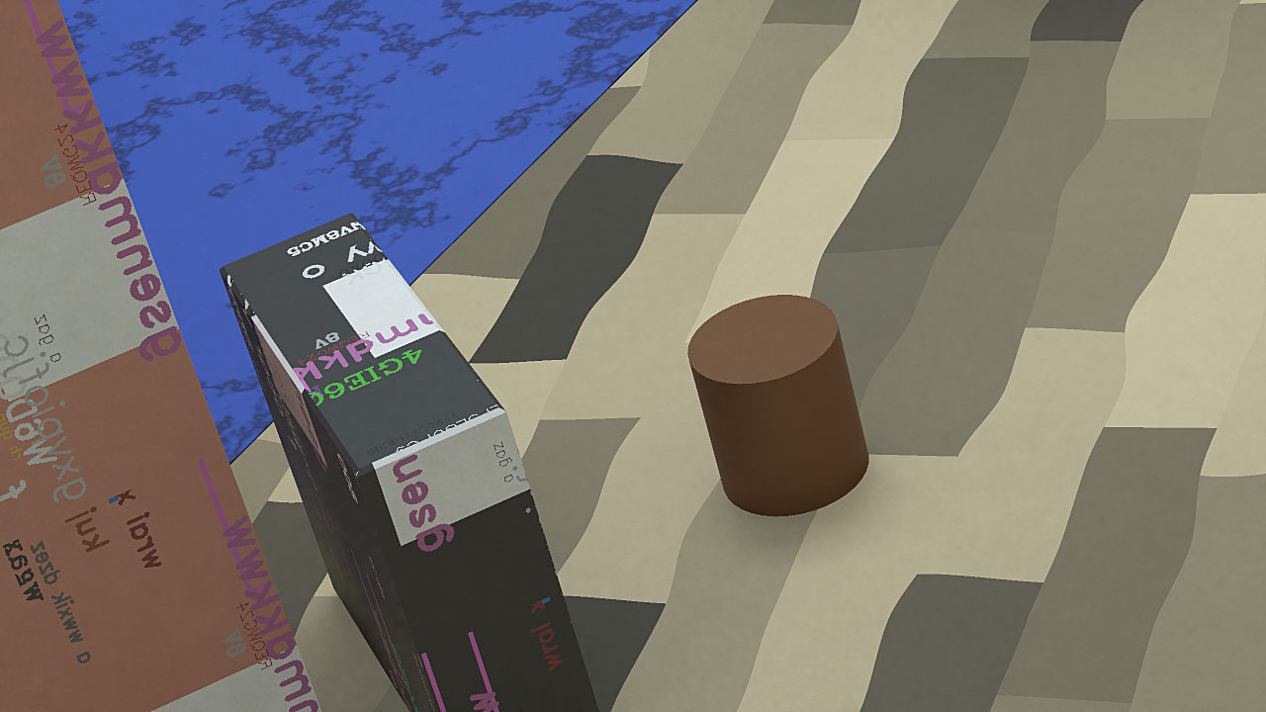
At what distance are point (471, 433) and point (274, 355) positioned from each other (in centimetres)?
4.9

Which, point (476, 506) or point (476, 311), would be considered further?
point (476, 311)

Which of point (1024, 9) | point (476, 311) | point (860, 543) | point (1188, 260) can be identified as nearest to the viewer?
point (860, 543)

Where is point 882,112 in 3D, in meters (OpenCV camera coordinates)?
(0.054, -0.053, 0.695)

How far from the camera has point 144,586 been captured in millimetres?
509

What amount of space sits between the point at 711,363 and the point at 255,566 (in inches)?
3.97

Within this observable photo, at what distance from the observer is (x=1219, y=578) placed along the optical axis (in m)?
0.54

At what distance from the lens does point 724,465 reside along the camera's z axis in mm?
585

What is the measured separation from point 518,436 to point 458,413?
0.12m

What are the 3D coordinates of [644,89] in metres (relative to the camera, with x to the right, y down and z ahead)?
(0.003, -0.060, 0.728)

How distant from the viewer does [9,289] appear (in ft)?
1.56

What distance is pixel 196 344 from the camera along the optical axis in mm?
680

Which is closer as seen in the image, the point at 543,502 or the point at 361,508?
the point at 361,508

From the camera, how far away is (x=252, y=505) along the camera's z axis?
2.054ft

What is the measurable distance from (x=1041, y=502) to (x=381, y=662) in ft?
0.40

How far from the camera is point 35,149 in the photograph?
0.47 metres

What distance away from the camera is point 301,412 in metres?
0.53
